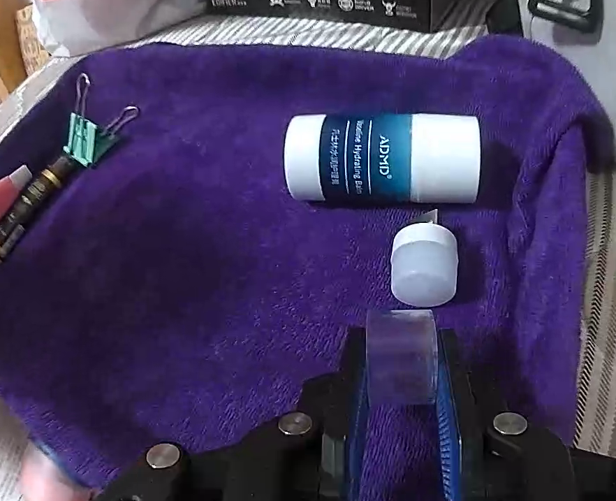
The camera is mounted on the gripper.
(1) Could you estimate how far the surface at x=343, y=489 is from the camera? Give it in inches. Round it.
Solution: 3 inches
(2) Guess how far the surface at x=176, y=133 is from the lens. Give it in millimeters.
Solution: 239 millimeters
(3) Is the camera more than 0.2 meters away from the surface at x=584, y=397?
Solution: No
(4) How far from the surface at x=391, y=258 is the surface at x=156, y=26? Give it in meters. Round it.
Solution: 0.34 meters
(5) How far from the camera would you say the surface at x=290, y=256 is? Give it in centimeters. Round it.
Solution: 17 centimeters
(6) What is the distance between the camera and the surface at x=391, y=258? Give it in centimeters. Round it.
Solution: 15 centimeters
